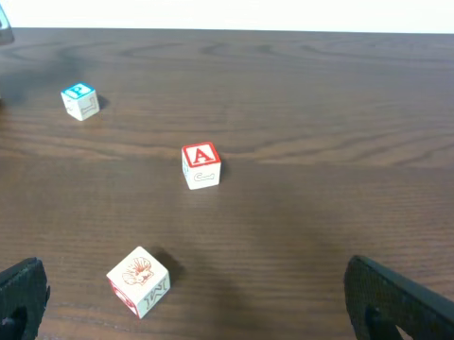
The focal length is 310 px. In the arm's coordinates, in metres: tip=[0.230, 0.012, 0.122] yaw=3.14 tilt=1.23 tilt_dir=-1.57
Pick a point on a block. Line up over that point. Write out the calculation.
Block: at (140, 282)
Going straight down, the gripper lands: below the image
Error right in the image ~ -0.035 m
Error up in the image ~ 0.048 m
Image right, in the arm's axes = (cos(yaw), sin(yaw)) = (cos(3.14), sin(3.14)) = (-1.000, 0.002)
Image up, in the arm's axes = (-sin(yaw), cos(yaw)) = (-0.002, -1.000)
Move = error right * image right + error up * image up = -0.035 * (-1.000, 0.002) + 0.048 * (-0.002, -1.000) = (0.035, -0.048) m
Goal = tip + move = (0.230, 0.012) + (0.035, -0.048) = (0.265, -0.036) m
Length of the move = sqrt(0.035**2 + (-0.048)**2) = 0.059 m
Lined up already (within 0.02 m)? 0.059 >= 0.02, so no
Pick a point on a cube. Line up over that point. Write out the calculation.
Cube: at (200, 161)
Going straight down, the gripper lands: below the image
Error right in the image ~ 0.007 m
Error up in the image ~ 0.160 m
Image right, in the arm's axes = (cos(yaw), sin(yaw)) = (cos(3.14), sin(3.14)) = (-1.000, 0.002)
Image up, in the arm's axes = (-sin(yaw), cos(yaw)) = (-0.002, -1.000)
Move = error right * image right + error up * image up = 0.007 * (-1.000, 0.002) + 0.160 * (-0.002, -1.000) = (-0.007, -0.160) m
Goal = tip + move = (0.230, 0.012) + (-0.007, -0.160) = (0.223, -0.148) m
Length of the move = sqrt((-0.007)**2 + (-0.160)**2) = 0.160 m
Lined up already (within 0.02 m)? 0.160 >= 0.02, so no
